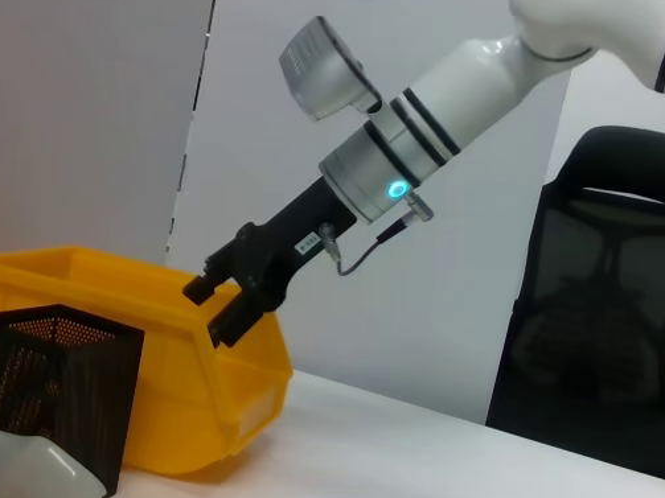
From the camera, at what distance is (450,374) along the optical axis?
88.5cm

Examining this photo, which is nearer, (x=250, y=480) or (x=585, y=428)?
(x=250, y=480)

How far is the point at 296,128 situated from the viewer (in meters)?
0.888

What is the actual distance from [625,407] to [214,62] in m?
1.739

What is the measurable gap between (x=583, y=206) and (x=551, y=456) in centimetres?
162.1

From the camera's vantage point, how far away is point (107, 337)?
0.518m

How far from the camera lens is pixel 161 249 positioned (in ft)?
3.025

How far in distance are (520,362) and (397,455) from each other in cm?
165.6

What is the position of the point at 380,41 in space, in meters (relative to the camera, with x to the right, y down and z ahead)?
(0.051, -0.221, 0.858)

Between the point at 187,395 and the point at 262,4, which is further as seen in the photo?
the point at 262,4

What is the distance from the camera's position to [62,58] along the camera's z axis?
69.2 centimetres

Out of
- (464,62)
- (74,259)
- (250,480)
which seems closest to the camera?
(464,62)

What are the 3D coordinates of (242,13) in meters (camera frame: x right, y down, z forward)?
(-0.098, -0.257, 0.885)

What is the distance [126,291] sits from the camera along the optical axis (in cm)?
67.8

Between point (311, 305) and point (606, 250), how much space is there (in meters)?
1.571

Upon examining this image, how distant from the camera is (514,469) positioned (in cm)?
71.5

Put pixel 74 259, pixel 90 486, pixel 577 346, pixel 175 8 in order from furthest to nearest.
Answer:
pixel 577 346, pixel 175 8, pixel 74 259, pixel 90 486

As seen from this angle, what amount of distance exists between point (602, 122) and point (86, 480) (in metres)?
2.225

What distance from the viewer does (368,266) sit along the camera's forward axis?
2.920ft

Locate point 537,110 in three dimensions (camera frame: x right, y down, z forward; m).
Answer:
(0.213, -0.145, 0.840)

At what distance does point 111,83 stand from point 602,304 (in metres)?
1.793

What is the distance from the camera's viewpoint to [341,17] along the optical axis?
34.01 inches

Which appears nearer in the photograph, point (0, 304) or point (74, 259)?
point (0, 304)
